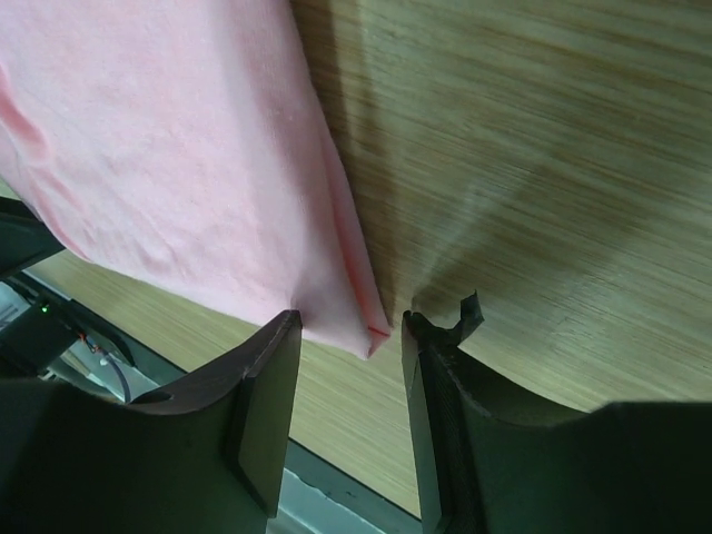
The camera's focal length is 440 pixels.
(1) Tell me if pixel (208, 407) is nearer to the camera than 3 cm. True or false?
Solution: false
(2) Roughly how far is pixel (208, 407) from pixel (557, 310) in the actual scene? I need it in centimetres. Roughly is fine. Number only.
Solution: 9
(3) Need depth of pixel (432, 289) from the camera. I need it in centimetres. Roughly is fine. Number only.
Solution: 14
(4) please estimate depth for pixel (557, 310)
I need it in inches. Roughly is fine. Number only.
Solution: 5
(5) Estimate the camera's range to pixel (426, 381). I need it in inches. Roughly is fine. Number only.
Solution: 4
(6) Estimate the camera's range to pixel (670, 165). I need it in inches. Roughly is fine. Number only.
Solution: 3
